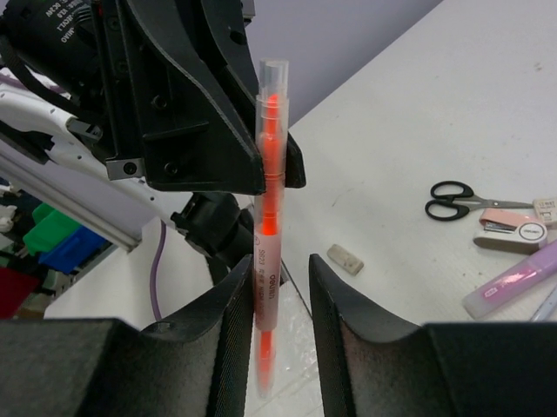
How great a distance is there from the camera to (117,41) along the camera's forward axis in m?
0.149

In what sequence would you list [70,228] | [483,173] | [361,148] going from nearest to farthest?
[483,173], [361,148], [70,228]

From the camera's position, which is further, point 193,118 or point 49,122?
point 49,122

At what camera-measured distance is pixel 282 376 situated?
414mm

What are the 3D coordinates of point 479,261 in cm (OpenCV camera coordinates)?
(21.2, 5.2, 37.2)

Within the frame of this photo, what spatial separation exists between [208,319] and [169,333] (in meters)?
0.012

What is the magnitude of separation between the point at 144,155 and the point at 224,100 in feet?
0.188

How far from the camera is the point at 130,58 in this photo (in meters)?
0.143

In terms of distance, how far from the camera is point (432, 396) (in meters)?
0.033

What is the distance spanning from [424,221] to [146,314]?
506mm

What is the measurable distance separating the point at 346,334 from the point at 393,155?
0.495 metres

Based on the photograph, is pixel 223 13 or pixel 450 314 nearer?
pixel 223 13

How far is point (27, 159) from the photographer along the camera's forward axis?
2.009 ft

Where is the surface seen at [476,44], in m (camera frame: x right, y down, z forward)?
(0.320, -0.283, 0.566)

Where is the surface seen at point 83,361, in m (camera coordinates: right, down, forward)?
(-0.019, 0.014, 0.032)

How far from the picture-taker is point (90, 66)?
8.00 inches

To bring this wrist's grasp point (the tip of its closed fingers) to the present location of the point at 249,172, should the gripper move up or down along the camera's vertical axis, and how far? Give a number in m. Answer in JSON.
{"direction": "up", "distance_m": 0.031}

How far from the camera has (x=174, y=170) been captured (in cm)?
15.4

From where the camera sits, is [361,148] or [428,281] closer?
[428,281]

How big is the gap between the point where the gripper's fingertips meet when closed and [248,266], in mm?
24

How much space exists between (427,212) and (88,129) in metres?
0.383

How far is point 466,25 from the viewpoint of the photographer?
60.8 centimetres

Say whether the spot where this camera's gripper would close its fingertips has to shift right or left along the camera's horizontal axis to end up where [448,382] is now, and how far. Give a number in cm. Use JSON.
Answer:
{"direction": "right", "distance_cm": 1.6}

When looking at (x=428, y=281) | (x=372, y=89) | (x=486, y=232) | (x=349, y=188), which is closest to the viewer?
(x=486, y=232)

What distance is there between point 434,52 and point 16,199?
4.683 feet

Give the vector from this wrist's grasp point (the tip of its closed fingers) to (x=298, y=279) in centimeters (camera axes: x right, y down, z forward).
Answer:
(2.1, 7.6, 34.1)

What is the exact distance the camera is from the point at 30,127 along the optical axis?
1.188 feet
